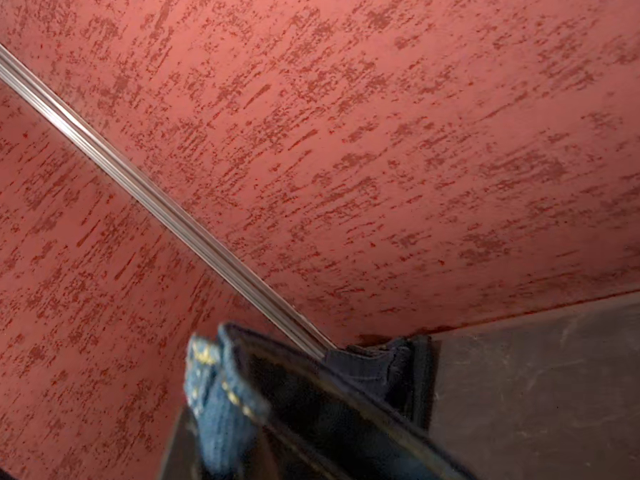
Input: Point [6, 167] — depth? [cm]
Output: 74.4 cm
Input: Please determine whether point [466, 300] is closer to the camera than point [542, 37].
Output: no
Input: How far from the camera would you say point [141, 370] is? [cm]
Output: 82.1 cm
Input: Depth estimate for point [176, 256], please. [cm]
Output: 92.3 cm
